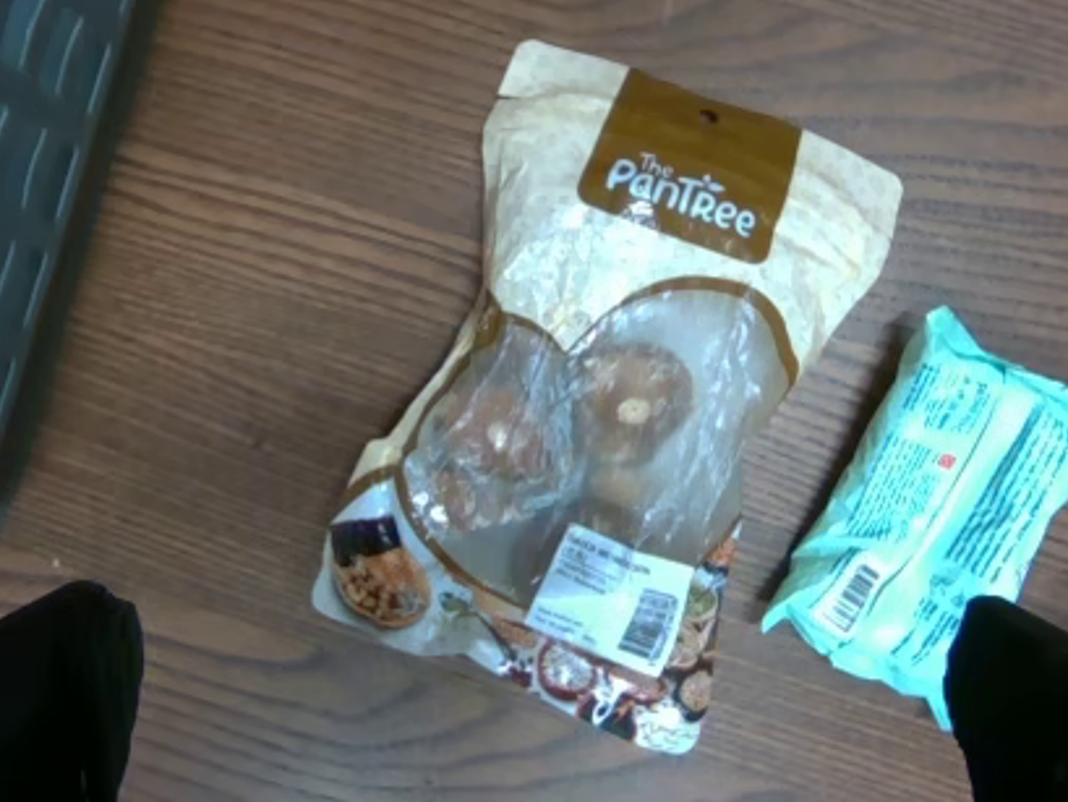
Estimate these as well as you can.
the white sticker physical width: 0.048 meters.
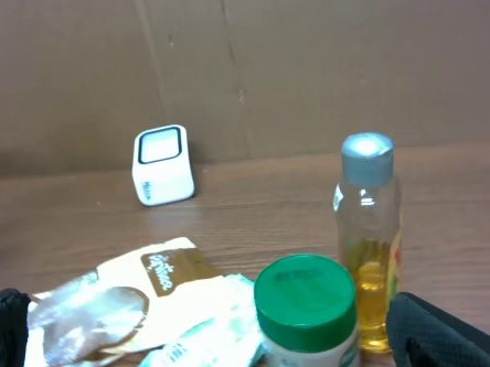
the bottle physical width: 0.038 meters.
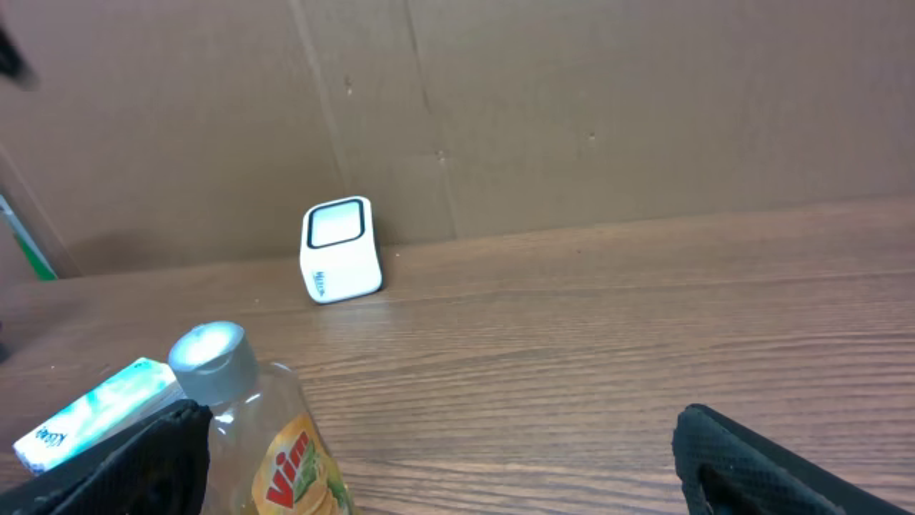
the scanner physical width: 0.093 meters.
